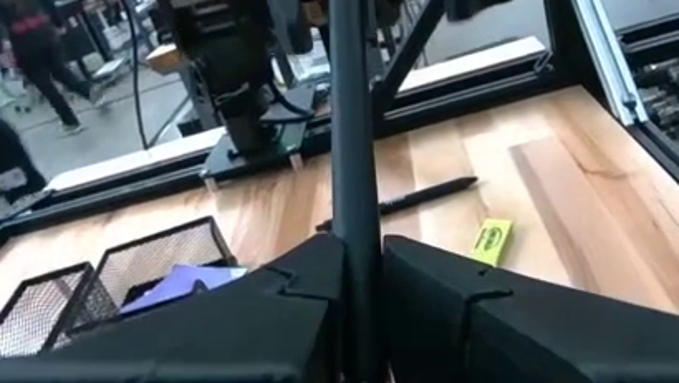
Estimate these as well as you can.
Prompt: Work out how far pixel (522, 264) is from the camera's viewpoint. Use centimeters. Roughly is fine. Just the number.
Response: 36

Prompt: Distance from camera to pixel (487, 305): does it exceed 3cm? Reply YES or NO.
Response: YES

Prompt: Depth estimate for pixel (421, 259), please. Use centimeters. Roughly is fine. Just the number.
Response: 8

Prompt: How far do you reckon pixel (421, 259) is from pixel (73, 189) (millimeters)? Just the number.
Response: 766

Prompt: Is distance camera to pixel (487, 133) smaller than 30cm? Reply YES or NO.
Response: NO

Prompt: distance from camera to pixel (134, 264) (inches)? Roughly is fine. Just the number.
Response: 18

